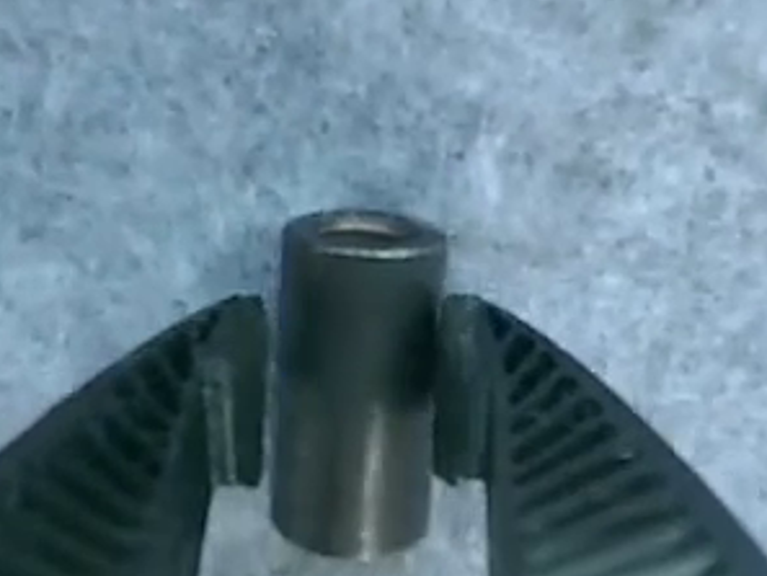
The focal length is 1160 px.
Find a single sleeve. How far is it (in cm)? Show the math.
Position in the image: (357, 396)
Endpoints: (343, 557), (366, 209)
Size in pixels = sqrt((366 - 343)^2 + (557 - 209)^2) = 349 px
True size ≈ 3.6 cm
Depth = focal length * true size / size in pixels = 1160 * 3.6 / 349 = 12.0 cm
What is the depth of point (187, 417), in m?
0.10
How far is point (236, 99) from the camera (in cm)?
13.0
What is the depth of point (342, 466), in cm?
11.9
